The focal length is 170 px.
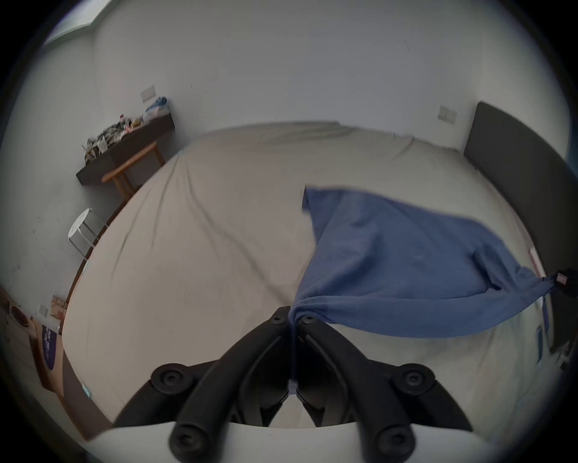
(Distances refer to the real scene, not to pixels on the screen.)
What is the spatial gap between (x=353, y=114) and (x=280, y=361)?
1.21 metres

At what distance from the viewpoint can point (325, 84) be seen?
0.75 metres

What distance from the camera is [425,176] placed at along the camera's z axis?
51.8cm

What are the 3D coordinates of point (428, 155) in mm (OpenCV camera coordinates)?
(757, -420, 670)

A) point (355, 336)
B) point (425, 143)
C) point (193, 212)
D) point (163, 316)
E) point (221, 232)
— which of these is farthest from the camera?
point (425, 143)

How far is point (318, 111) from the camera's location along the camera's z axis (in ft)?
2.94

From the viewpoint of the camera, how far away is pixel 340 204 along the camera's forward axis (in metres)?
0.37

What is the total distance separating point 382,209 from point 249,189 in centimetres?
36.1

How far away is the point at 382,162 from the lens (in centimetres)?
57.5

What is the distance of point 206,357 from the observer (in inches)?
8.01

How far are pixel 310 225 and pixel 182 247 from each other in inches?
11.91

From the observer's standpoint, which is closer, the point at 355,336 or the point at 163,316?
the point at 355,336

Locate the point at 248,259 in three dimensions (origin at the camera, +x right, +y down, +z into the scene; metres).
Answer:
(-0.080, 0.052, 0.326)

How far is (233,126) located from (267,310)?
121.0 cm

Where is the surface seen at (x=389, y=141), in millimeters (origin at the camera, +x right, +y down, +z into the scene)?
(546, -496, 749)

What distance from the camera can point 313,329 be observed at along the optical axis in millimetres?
80

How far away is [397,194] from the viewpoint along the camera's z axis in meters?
0.44

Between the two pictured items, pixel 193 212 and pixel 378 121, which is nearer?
pixel 193 212

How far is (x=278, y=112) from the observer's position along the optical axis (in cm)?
92.8

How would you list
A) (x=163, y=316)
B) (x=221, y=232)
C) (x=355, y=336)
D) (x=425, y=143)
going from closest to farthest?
(x=355, y=336) → (x=163, y=316) → (x=221, y=232) → (x=425, y=143)

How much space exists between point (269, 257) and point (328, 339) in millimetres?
261

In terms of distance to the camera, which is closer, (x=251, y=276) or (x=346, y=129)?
(x=251, y=276)

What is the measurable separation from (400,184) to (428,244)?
0.874 ft
